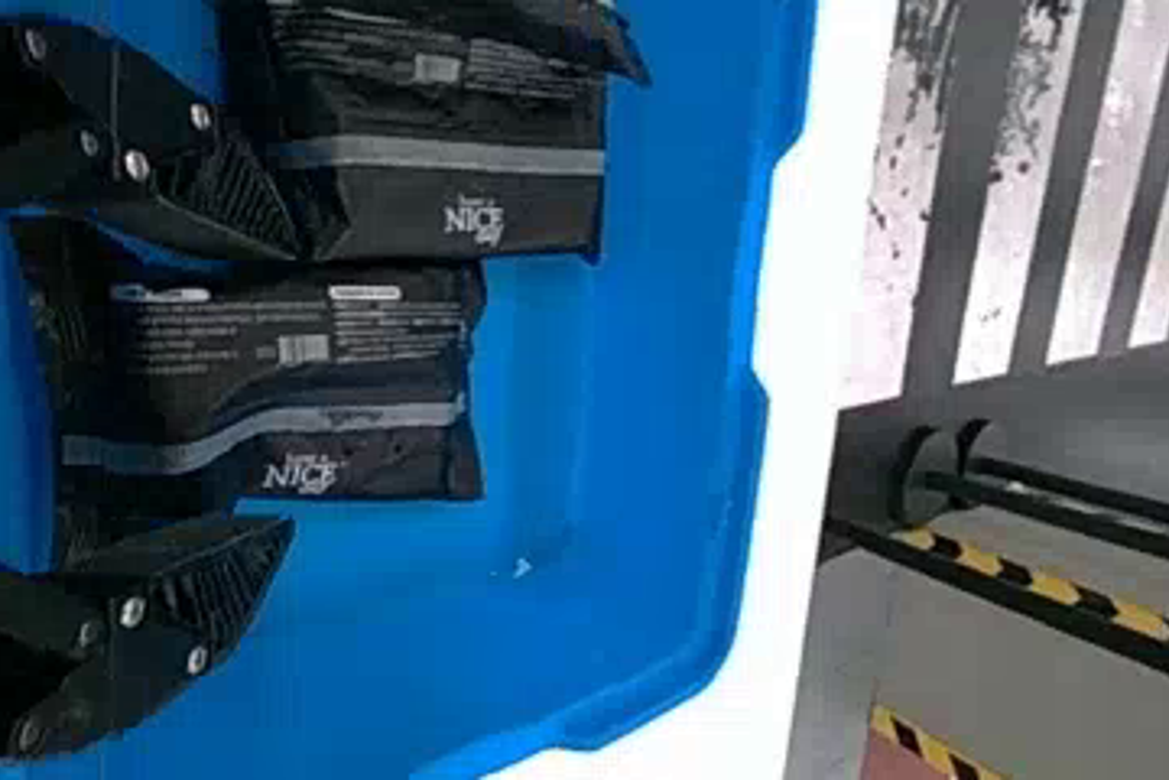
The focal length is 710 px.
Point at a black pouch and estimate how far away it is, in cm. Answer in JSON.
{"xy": [254, 381], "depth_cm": 18.7}
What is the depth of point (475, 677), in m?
0.245
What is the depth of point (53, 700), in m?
0.108
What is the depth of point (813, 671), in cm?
207.5
